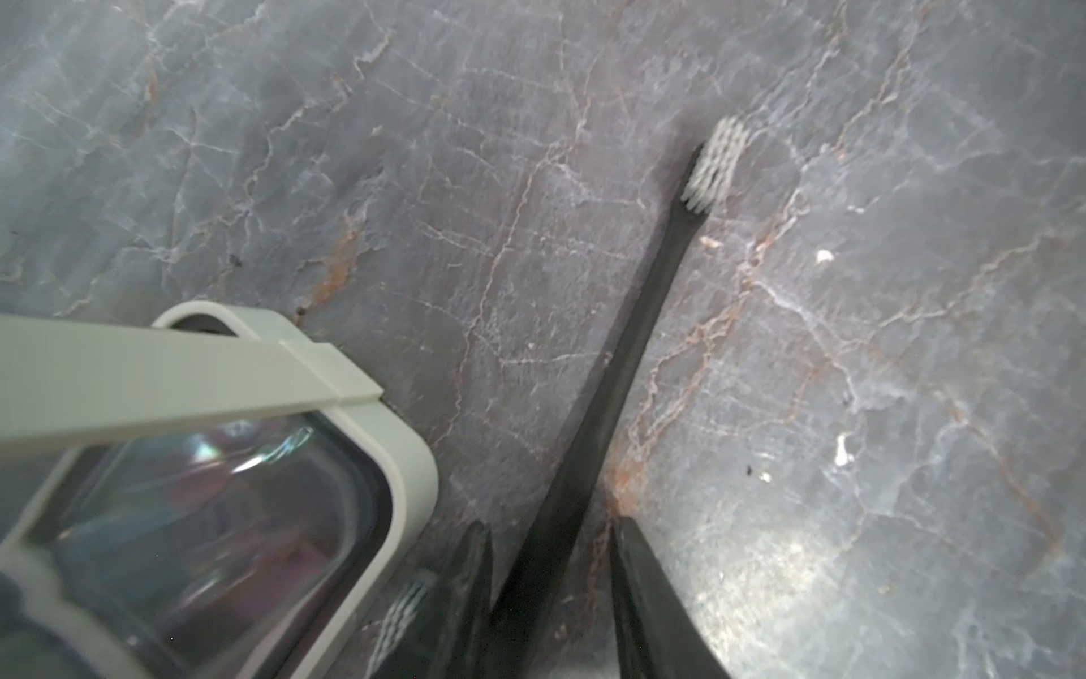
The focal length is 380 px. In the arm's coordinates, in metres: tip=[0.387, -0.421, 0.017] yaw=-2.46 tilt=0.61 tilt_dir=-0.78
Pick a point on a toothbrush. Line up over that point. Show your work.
Toothbrush: at (533, 581)
Where the gripper would land: (549, 538)
Gap right in the picture ≈ -0.004 m
Gap up in the picture ≈ -0.010 m
Picture right, in the arm's axes = (cos(yaw), sin(yaw)) = (cos(-2.46), sin(-2.46)) = (-0.777, -0.630)
Picture up, in the arm's axes = (-sin(yaw), cos(yaw)) = (0.630, -0.777)
Move = gap right × picture right + gap up × picture up = -0.004 × (-0.777, -0.630) + (-0.010) × (0.630, -0.777) = (-0.003, 0.010) m
Target = tip + move = (0.387, -0.421) + (-0.003, 0.010) = (0.384, -0.411) m
Length of the move = √((-0.003)² + 0.010²) = 0.010 m
Lined up before moving (within 0.02 m)? 0.010 < 0.02, so yes
